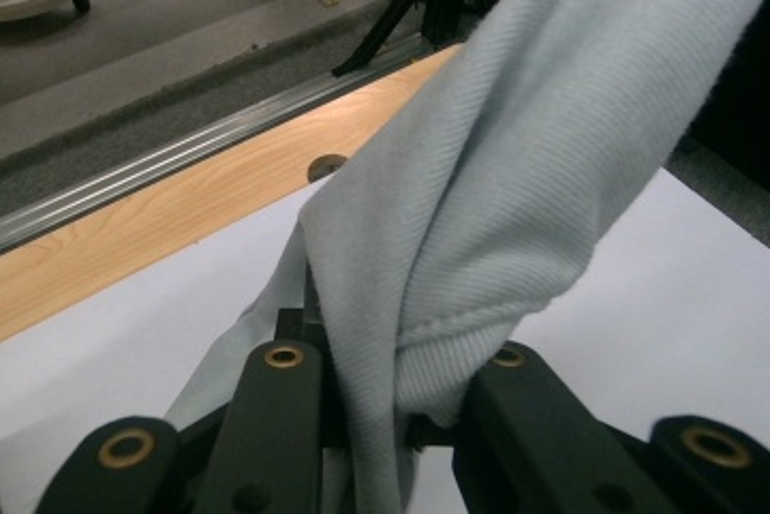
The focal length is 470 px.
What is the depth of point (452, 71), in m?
0.068
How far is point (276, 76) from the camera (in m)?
1.403
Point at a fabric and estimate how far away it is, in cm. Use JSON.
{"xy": [450, 230], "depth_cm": 7.0}
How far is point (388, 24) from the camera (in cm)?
132.0
